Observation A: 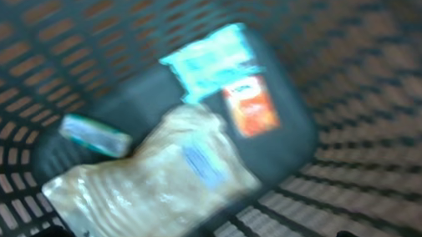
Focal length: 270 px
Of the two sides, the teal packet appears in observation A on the left.
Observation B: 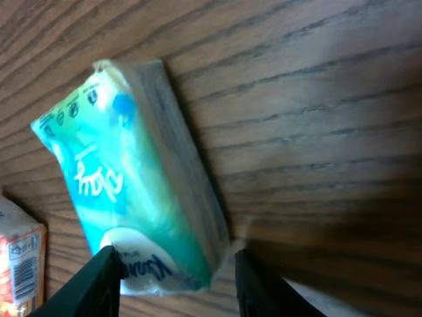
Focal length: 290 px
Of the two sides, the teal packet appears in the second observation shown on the left.
